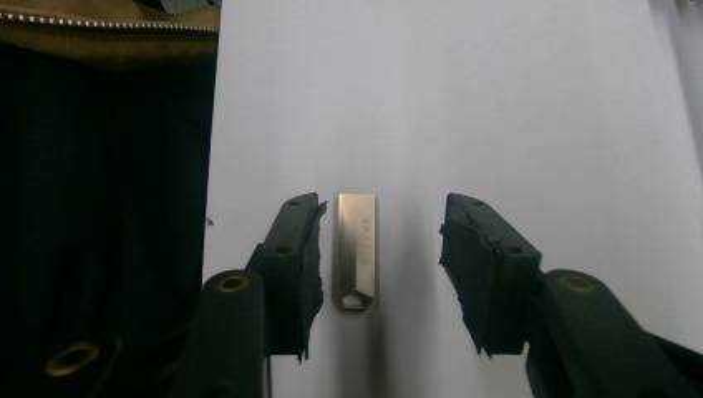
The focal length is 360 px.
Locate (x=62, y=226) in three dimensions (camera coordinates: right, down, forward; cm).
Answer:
(-10.8, 1.0, 13.4)

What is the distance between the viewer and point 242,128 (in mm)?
131

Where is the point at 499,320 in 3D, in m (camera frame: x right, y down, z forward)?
(0.029, 0.024, 0.070)

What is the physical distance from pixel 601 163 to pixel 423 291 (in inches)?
2.94

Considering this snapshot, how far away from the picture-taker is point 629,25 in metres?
0.131

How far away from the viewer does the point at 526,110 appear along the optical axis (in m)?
0.127

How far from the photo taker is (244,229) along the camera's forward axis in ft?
0.405

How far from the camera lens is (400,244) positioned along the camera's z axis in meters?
0.120

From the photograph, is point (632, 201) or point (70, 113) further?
point (70, 113)

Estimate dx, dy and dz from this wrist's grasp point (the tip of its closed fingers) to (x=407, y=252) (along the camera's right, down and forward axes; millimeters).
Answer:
(10, 11, 7)

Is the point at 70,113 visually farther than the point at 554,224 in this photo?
Yes

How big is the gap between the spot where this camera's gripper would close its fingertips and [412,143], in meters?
0.032

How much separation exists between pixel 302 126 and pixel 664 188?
4.88 inches

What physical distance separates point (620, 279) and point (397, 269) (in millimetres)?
71

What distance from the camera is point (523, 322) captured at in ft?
0.226

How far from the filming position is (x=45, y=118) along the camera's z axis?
136mm

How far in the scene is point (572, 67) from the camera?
0.423 ft

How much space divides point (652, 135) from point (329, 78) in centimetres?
11.4

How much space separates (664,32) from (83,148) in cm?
22.3

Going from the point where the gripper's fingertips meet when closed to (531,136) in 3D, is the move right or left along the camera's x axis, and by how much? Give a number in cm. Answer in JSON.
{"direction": "right", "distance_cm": 5.4}

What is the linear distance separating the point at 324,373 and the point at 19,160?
13.3 centimetres

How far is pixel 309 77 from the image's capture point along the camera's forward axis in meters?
0.133

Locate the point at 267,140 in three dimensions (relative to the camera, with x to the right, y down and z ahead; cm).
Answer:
(-3.0, -2.1, 12.9)

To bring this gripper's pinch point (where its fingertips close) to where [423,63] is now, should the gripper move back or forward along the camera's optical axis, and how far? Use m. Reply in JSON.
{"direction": "forward", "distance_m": 0.020}
